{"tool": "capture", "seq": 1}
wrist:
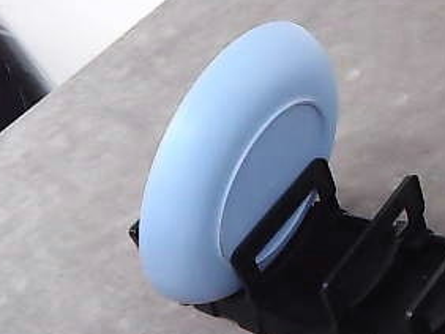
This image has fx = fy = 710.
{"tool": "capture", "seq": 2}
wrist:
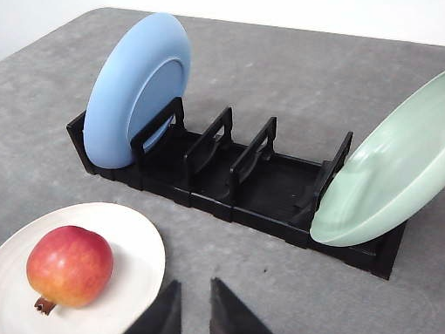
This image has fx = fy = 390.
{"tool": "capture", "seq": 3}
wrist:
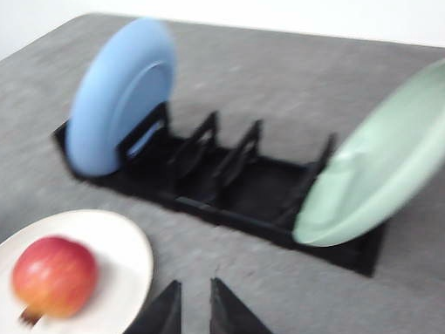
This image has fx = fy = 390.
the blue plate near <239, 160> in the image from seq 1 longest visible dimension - 19 cm
